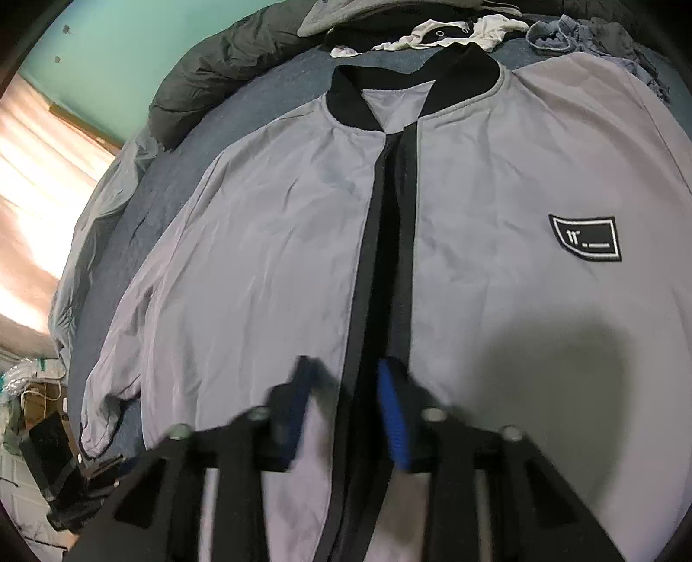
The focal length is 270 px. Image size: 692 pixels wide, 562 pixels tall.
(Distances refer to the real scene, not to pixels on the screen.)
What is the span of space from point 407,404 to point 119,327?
33.5 centimetres

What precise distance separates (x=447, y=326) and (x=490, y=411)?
0.040 meters

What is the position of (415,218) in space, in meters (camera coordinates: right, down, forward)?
(0.036, -0.040, 0.130)

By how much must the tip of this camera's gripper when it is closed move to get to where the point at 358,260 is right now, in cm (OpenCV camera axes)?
(0.5, -5.4, 0.1)

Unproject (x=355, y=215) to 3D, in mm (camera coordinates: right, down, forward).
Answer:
(6, -44, 142)

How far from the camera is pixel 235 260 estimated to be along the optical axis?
0.176 meters

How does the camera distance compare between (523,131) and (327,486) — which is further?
(523,131)

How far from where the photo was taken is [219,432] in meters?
0.072

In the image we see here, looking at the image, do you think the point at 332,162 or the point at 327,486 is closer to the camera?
the point at 327,486

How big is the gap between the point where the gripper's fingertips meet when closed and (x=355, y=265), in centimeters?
5.2

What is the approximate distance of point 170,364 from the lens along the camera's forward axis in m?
0.171

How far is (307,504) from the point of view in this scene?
0.330 feet

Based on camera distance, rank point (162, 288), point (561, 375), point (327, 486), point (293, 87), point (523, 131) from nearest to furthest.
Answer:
point (561, 375) → point (327, 486) → point (523, 131) → point (162, 288) → point (293, 87)

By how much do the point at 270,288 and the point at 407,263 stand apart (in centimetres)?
8.1

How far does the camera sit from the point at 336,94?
0.213 m

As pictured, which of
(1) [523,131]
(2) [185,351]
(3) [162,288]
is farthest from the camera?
(3) [162,288]

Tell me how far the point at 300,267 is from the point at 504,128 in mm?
164

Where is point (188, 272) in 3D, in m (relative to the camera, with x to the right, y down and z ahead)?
(-0.131, -0.020, 0.195)

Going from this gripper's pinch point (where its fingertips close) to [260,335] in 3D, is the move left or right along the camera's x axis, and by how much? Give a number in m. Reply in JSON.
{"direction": "left", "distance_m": 0.050}

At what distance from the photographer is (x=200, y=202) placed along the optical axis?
23.5 centimetres

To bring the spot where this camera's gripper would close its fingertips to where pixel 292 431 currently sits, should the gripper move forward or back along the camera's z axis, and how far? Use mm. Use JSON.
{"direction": "back", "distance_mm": 52}

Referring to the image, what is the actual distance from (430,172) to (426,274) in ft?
0.226

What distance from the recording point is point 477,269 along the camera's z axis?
0.108 metres

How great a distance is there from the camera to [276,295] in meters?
0.150

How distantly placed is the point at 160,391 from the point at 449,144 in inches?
11.08

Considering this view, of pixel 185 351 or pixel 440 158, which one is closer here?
pixel 440 158

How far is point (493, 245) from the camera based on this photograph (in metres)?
0.109
